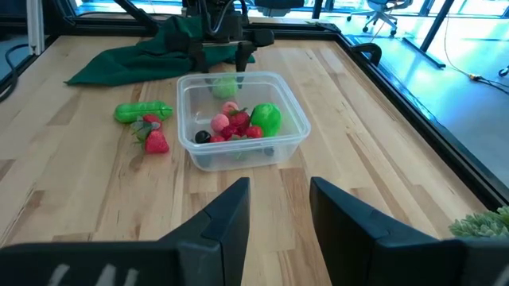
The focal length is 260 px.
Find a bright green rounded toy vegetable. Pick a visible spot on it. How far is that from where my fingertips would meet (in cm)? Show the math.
Where the fingertips would meet: pixel (284, 187), depth ~ 10.9 cm
Bright green rounded toy vegetable: pixel (130, 111), depth ~ 40.1 cm
Ahead = object depth - fingertip depth = 40.1 - 10.9 = 29.2 cm
Right of the fingertips ~ -21.3 cm
Down from the fingertips ~ -6.9 cm
Distance = sqrt(ahead**2 + right**2 + down**2) = sqrt(29.2**2 + (-21.3)**2 + (-6.9)**2) = 36.8 cm
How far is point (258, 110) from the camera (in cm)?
38.8
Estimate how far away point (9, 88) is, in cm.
44.5
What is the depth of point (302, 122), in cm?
34.4
